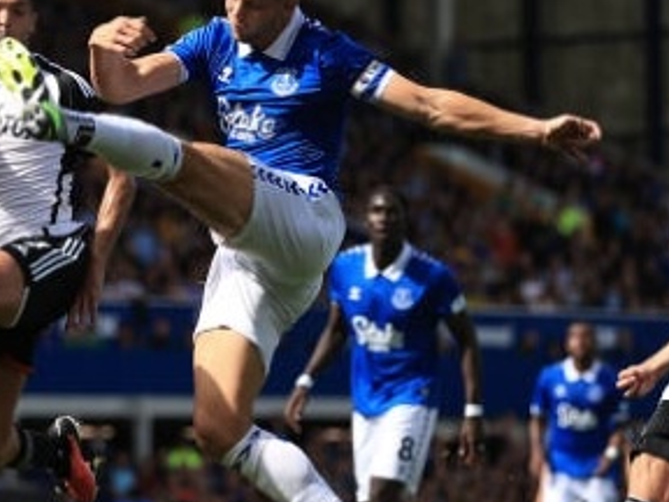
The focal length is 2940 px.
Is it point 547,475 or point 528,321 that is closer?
point 547,475

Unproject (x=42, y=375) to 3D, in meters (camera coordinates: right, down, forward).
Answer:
(-3.43, 1.46, 34.48)

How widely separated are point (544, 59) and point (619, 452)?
30.6 meters

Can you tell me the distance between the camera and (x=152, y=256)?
36.1m

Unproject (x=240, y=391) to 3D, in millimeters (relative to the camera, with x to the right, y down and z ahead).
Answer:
(-361, 539, 11285)

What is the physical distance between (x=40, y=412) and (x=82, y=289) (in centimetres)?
2358

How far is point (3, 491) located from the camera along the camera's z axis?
29.0 m

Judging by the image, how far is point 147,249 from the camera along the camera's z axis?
36218 mm

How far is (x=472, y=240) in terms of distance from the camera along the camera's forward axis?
42.4 meters

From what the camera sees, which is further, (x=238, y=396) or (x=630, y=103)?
(x=630, y=103)

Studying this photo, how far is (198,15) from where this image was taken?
48731 millimetres

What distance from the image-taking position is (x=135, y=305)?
114ft

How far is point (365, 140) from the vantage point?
44600 mm

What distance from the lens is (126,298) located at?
3458 centimetres

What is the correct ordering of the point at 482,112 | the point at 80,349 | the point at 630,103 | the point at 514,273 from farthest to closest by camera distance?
the point at 630,103, the point at 514,273, the point at 80,349, the point at 482,112

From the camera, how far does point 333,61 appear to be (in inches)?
452

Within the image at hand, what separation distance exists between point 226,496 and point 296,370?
304 centimetres

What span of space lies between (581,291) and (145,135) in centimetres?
3246

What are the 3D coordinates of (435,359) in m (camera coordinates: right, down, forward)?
(0.61, 0.65, 17.70)

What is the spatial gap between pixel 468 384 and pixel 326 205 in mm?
6694

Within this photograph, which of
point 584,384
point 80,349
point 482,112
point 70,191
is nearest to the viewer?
point 482,112

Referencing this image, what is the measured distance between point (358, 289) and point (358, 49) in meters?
6.47
